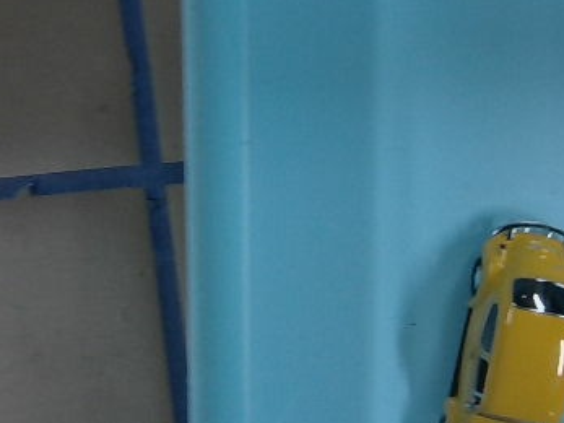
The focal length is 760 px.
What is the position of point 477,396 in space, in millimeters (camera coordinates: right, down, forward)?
(83, 78, 322)

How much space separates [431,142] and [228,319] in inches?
4.76

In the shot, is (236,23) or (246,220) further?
(246,220)

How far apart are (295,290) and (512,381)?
103 millimetres

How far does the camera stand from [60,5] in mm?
343

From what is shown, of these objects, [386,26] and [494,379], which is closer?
[494,379]

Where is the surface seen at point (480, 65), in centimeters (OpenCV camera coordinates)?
(9.0, -6.6, 33.7)

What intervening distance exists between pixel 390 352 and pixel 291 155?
0.103 m

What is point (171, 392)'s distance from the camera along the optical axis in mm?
365

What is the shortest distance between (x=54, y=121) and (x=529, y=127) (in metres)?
0.218

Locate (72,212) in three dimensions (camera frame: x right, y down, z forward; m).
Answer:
(-0.097, 0.000, 0.357)

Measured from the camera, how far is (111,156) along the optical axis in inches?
13.87

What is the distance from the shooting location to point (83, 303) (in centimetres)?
36.3

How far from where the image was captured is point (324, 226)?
0.349m

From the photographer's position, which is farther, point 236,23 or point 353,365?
point 353,365

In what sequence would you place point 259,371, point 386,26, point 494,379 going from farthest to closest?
point 259,371 > point 386,26 > point 494,379

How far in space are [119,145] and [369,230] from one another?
12.2 cm

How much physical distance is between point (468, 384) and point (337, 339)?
6.3 cm

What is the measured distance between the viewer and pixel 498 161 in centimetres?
34.3

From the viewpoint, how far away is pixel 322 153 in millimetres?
345

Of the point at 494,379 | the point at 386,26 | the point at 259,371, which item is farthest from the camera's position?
the point at 259,371

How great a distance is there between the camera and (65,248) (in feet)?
1.181

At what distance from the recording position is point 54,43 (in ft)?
1.136
